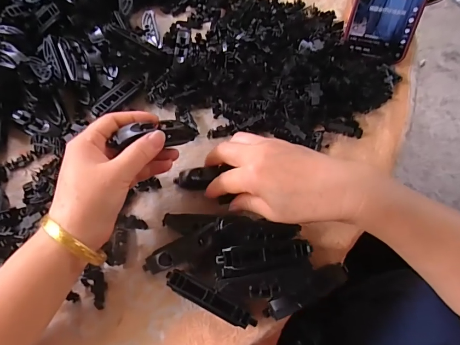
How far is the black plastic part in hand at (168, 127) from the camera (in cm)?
28.8
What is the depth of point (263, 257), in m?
0.272
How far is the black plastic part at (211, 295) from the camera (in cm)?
27.6
